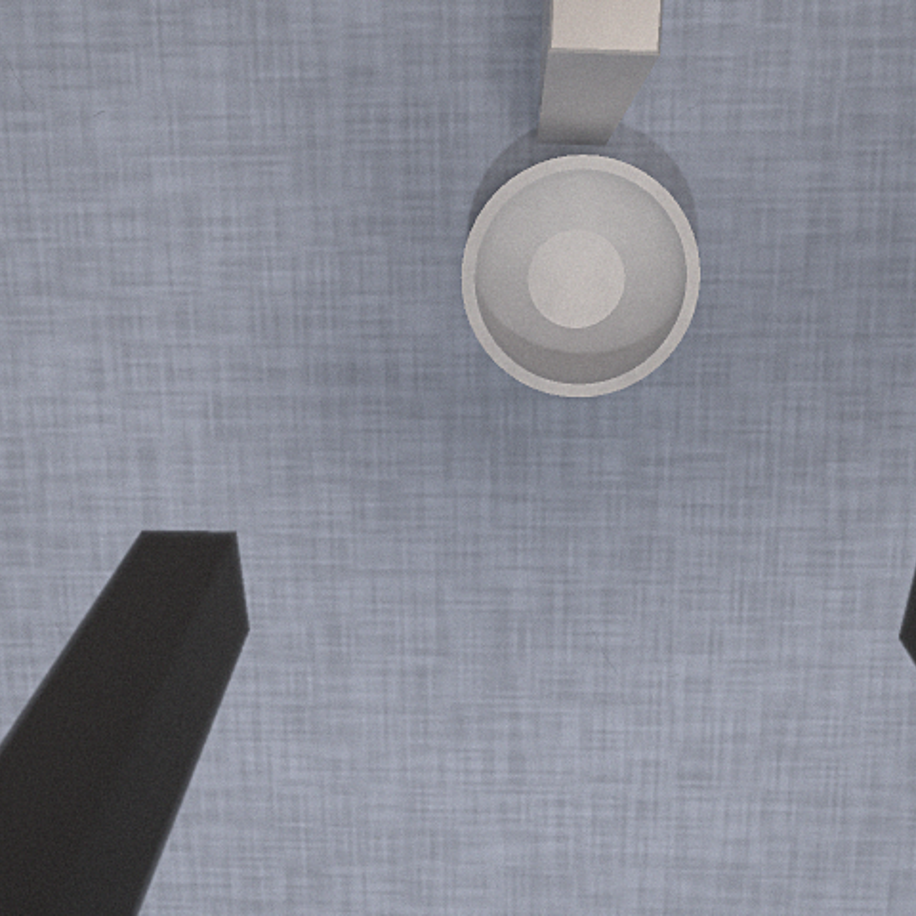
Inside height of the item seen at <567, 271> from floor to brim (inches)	0.9
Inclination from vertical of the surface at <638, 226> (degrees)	52
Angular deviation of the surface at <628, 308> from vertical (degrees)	63
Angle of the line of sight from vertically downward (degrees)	11
